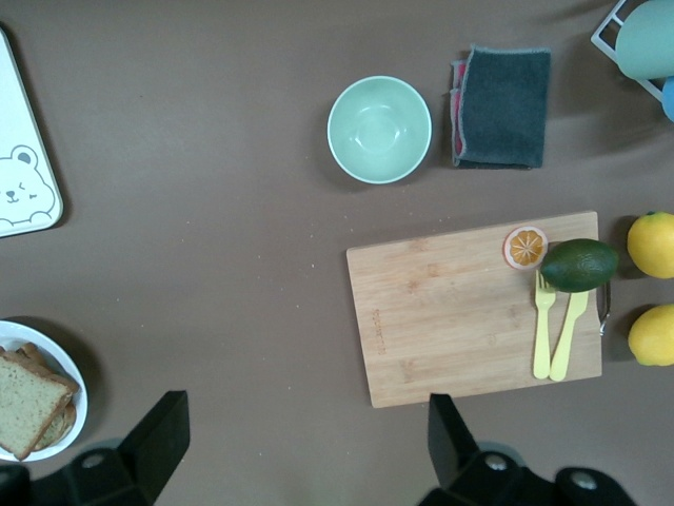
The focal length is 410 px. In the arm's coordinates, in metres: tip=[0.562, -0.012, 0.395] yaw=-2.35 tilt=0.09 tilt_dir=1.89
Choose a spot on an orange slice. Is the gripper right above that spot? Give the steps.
Orange slice: at (524, 247)
Where the gripper would land: (340, 242)
Gap right in the picture ≈ 0.242 m
Gap up in the picture ≈ -0.004 m
Picture right, in the arm's axes = (cos(yaw), sin(yaw)) = (cos(-2.35), sin(-2.35)) = (-0.703, -0.711)
Picture up, in the arm's axes = (-sin(yaw), cos(yaw)) = (0.711, -0.703)
Move = gap right · picture right + gap up · picture up = 0.242 · (-0.703, -0.711) + (-0.004) · (0.711, -0.703) = (-0.173, -0.169) m
New position = tip + move = (0.562, -0.012) + (-0.173, -0.169) = (0.389, -0.181) m
Length of the move = √((-0.173)² + (-0.169)²) = 0.242 m
Lined up (within 0.02 m)? 0.242 ≥ 0.02, so no
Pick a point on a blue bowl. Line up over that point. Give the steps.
Blue bowl: at (380, 116)
Where the gripper would land: (340, 242)
Gap right in the picture ≈ 0.053 m
Gap up in the picture ≈ 0.160 m
Picture right, in the arm's axes = (cos(yaw), sin(yaw)) = (cos(-2.35), sin(-2.35)) = (-0.703, -0.711)
Picture up, in the arm's axes = (-sin(yaw), cos(yaw)) = (0.711, -0.703)
Move = gap right · picture right + gap up · picture up = 0.053 · (-0.703, -0.711) + 0.160 · (0.711, -0.703) = (0.077, -0.150) m
New position = tip + move = (0.562, -0.012) + (0.077, -0.150) = (0.639, -0.162) m
Length of the move = √(0.077² + (-0.150)²) = 0.169 m
Already lined up (within 0.02 m)? 0.169 ≥ 0.02, so no
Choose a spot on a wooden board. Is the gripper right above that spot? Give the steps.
Wooden board: at (445, 313)
Where the gripper would land: (340, 242)
Gap right in the picture ≈ 0.145 m
Gap up in the picture ≈ -0.097 m
Picture right, in the arm's axes = (cos(yaw), sin(yaw)) = (cos(-2.35), sin(-2.35)) = (-0.703, -0.711)
Picture up, in the arm's axes = (-sin(yaw), cos(yaw)) = (0.711, -0.703)
Move = gap right · picture right + gap up · picture up = 0.145 · (-0.703, -0.711) + (-0.097) · (0.711, -0.703) = (-0.171, -0.035) m
New position = tip + move = (0.562, -0.012) + (-0.171, -0.035) = (0.391, -0.047) m
Length of the move = √((-0.171)² + (-0.035)²) = 0.175 m
Lined up (within 0.02 m)? 0.175 ≥ 0.02, so no
